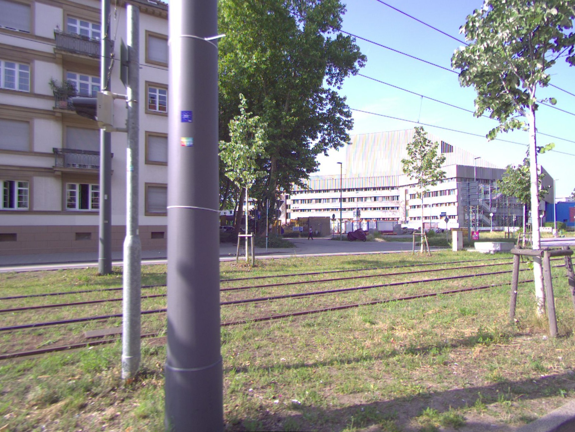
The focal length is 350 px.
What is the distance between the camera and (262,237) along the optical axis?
26556 millimetres

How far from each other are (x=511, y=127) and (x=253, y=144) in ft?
30.0

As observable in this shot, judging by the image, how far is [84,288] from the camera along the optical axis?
8910 mm

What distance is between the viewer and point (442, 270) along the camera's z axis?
11.7 meters

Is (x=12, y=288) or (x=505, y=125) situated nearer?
(x=505, y=125)

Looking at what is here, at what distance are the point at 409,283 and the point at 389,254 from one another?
7.72 m

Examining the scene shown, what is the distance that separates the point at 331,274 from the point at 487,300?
4640 millimetres

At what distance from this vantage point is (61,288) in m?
8.99

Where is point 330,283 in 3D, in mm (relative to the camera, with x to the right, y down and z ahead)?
(1153, 1751, 9562)

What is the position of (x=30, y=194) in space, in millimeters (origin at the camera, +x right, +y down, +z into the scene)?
(-14287, -1148, 19272)

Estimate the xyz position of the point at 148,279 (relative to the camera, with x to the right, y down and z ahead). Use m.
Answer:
(-4.05, 1.78, 10.24)

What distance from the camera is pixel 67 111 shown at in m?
3.25

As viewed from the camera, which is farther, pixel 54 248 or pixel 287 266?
pixel 54 248

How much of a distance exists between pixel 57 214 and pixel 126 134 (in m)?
20.2

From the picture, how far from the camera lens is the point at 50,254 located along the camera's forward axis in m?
18.9

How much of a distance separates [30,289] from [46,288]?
1.17ft

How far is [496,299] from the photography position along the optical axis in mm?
7225

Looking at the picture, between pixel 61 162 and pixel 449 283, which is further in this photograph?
pixel 61 162

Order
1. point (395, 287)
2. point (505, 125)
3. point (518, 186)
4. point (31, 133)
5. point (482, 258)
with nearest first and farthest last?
point (505, 125), point (395, 287), point (482, 258), point (31, 133), point (518, 186)

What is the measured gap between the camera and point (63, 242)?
20048mm

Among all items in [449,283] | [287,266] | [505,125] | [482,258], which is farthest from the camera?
[482,258]

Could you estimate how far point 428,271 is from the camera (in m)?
11.8

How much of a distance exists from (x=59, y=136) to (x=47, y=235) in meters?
5.48
